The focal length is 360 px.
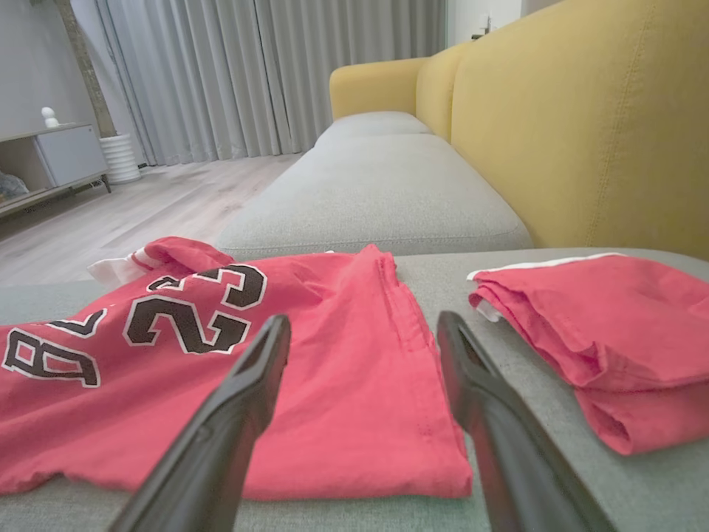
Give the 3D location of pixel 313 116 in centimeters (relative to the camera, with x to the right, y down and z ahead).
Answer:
(-38.3, -139.9, 352.4)

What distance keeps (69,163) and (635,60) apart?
2.969 meters

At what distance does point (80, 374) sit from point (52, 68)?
358.3 centimetres

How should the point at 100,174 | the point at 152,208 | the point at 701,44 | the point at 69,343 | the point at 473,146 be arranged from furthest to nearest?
1. the point at 100,174
2. the point at 152,208
3. the point at 473,146
4. the point at 701,44
5. the point at 69,343

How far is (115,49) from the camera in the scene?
10.946 feet

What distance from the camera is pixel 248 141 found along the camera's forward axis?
363.0 centimetres

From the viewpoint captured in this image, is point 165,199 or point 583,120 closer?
point 583,120

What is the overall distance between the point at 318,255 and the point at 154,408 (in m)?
0.205

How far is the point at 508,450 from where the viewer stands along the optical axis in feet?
0.207

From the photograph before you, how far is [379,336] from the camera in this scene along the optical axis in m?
0.256

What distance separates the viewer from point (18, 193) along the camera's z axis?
7.221 feet

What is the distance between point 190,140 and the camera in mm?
3639

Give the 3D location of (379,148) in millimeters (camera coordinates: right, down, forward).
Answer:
(77, -363, 1160)

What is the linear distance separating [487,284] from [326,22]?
3.617 metres

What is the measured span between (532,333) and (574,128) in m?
0.456

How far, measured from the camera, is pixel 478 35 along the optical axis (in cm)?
217.0

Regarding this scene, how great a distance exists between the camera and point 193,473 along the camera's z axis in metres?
0.060

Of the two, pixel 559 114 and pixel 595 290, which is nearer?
pixel 595 290

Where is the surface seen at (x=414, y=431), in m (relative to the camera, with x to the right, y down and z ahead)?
(0.032, 0.087, 0.183)

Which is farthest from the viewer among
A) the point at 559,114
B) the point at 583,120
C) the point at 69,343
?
the point at 559,114

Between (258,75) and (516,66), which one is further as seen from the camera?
(258,75)

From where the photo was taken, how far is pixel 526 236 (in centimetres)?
59.0

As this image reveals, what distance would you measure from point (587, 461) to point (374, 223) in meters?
0.472
